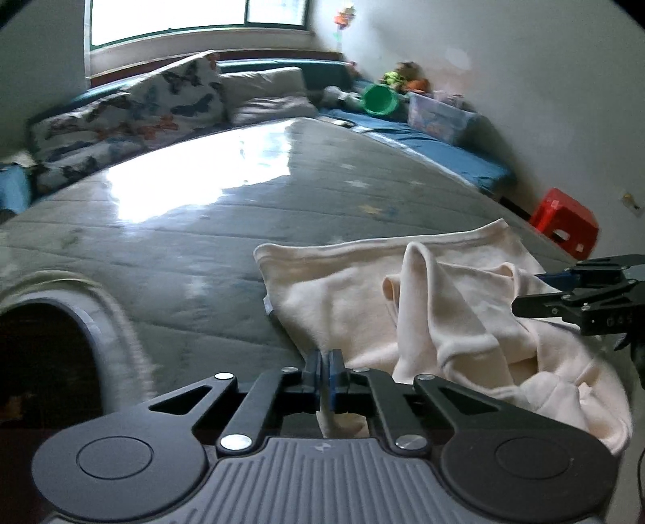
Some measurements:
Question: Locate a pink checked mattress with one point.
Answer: pink checked mattress not visible

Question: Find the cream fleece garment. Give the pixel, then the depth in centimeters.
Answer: (342, 307), 19cm

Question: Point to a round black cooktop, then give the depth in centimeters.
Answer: can't see any round black cooktop

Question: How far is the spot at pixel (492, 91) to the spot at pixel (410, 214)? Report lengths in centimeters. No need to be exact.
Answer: 190

